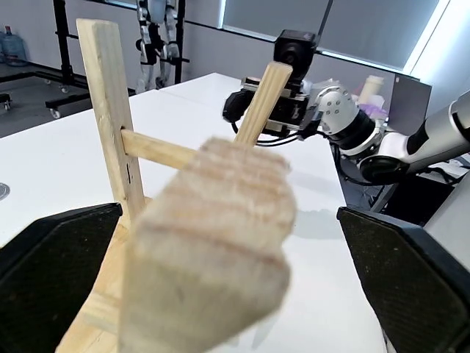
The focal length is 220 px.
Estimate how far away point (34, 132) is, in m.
0.465
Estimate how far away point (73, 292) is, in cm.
7.1
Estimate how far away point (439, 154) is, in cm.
33.0
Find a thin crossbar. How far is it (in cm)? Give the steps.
Pixel: (158, 149)
Endpoints: (153, 161), (160, 139)
Span in the image = √((160 - 153)² + (161 - 139)²) = 23 px
Real span ≈ 2.3 cm
Distance = focal length · real span / span in the image = 220 · 2.3 / 23 = 22.0 cm
